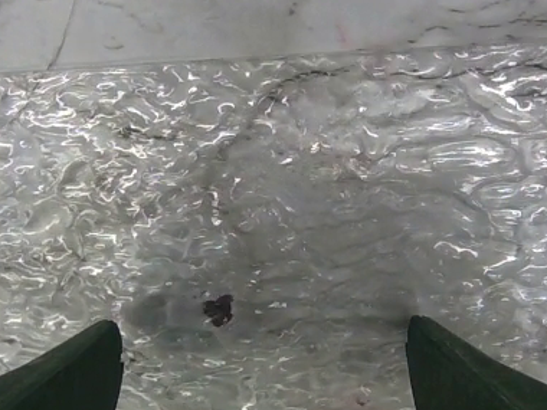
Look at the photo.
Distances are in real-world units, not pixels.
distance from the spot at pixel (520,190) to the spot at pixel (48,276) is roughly 126mm
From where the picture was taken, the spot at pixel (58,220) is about 151mm away.
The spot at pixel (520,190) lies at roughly 134mm from the camera.
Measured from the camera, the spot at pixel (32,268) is 157mm away.
